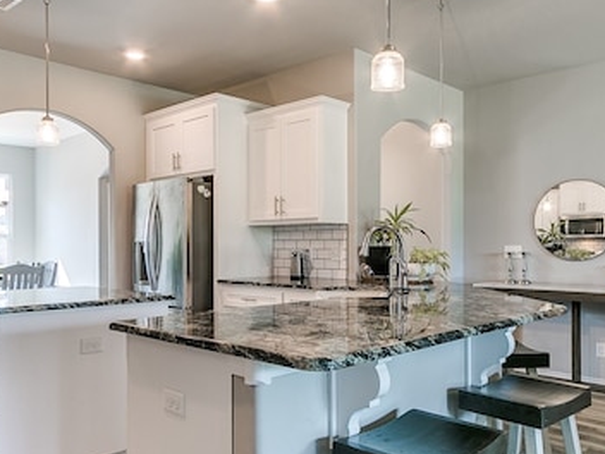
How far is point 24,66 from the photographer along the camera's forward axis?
4.24m

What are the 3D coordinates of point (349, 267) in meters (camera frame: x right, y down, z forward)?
(0.35, 0.32, 4.47)

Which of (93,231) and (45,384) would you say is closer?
(45,384)

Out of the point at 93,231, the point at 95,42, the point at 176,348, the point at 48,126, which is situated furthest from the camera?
the point at 93,231

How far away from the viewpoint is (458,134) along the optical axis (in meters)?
5.79

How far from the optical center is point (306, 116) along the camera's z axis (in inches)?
170

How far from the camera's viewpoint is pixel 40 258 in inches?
350

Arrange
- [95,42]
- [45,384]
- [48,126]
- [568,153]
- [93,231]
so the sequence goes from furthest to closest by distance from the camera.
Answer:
[93,231]
[568,153]
[95,42]
[48,126]
[45,384]

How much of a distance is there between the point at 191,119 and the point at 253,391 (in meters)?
3.51

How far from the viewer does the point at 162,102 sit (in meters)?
5.28

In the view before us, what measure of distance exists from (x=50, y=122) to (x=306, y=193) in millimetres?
1892

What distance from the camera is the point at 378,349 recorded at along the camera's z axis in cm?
141

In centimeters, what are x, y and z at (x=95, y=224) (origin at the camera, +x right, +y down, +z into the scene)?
(-306, -4, 792)

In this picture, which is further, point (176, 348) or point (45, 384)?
point (45, 384)

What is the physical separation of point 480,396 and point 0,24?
3675mm

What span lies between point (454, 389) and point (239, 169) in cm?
283

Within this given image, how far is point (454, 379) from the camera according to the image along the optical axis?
2.28 m

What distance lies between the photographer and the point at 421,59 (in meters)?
4.80

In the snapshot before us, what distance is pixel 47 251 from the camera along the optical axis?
876 centimetres

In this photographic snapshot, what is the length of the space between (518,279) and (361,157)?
6.56 ft

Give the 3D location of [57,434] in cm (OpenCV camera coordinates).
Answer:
(-120, 101, 259)

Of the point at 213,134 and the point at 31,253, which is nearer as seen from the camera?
the point at 213,134

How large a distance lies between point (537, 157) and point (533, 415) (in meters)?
3.84
